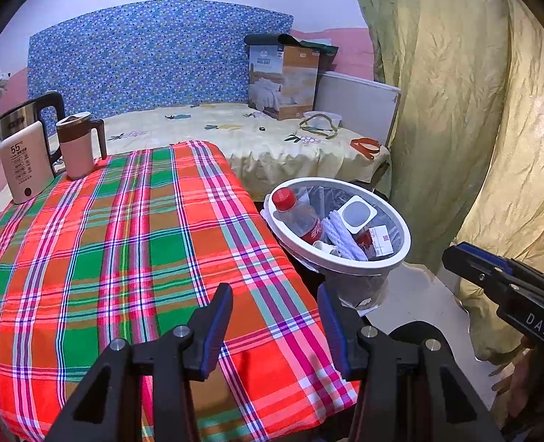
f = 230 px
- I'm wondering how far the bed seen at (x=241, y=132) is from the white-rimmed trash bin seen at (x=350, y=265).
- Around 32.4 in.
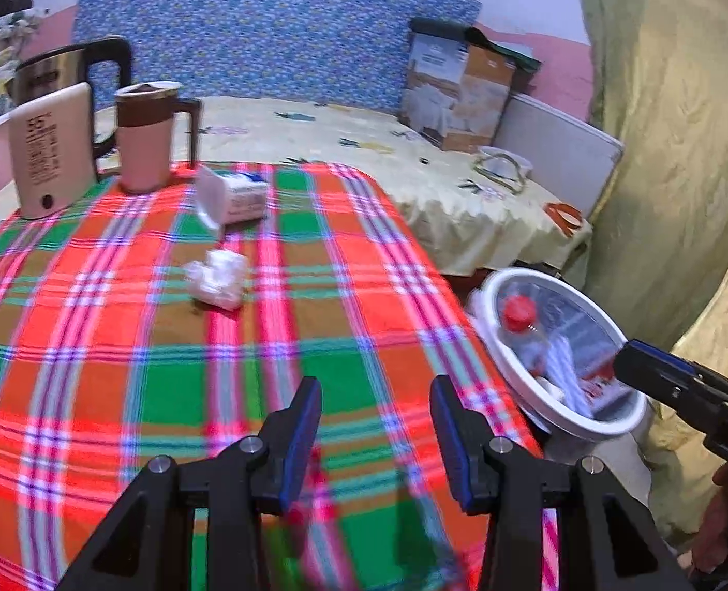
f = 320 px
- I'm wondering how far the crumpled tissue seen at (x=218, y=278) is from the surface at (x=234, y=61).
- Around 52.7 in.
